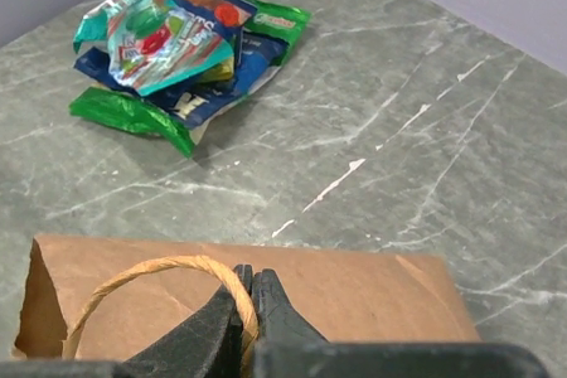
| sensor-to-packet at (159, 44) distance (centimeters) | 55.1 |
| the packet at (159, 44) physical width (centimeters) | 12.1 |
